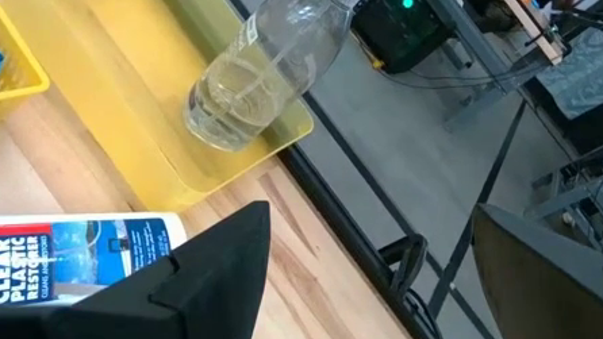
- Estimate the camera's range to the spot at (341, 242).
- ~50.8 centimetres
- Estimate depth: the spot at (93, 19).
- ~43.3 centimetres
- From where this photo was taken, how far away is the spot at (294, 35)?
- ~35.5 centimetres
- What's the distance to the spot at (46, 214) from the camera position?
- ~32.6 centimetres
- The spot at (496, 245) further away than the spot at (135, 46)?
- No
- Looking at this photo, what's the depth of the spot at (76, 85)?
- ~35.8 centimetres
